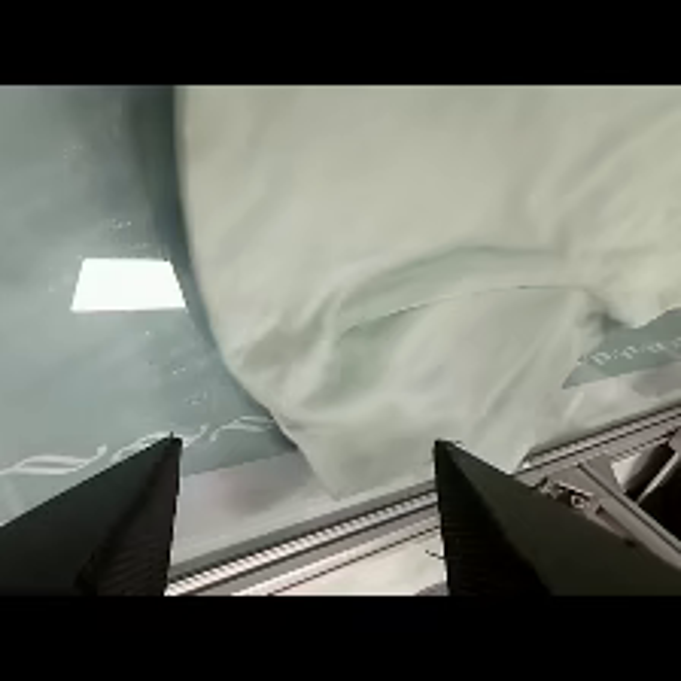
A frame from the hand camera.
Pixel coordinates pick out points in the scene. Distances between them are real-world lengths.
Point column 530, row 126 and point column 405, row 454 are 0.160m apart.
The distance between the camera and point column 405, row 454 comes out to 0.347m.
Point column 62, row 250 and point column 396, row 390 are 0.166m apart.
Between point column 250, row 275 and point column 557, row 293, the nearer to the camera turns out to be point column 250, row 275.
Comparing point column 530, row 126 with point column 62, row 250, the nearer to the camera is point column 62, row 250.
